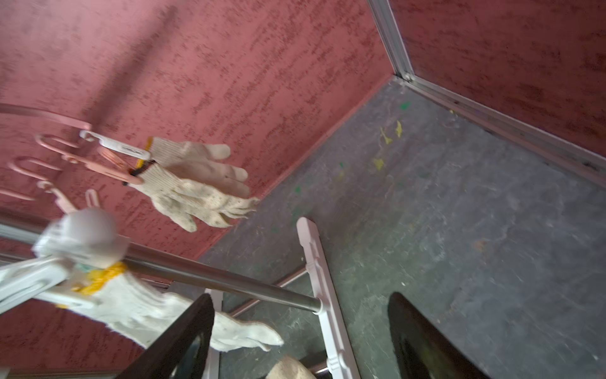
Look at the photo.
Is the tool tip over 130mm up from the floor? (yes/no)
yes
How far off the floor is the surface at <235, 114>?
242mm
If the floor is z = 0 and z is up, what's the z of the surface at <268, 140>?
121mm
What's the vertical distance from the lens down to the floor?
418mm
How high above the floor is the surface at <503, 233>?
0mm
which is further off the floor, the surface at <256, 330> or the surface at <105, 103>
the surface at <105, 103>
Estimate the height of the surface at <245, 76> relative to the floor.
283mm
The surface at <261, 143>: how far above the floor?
132mm
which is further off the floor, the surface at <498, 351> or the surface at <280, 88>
the surface at <280, 88>
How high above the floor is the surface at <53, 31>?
574mm
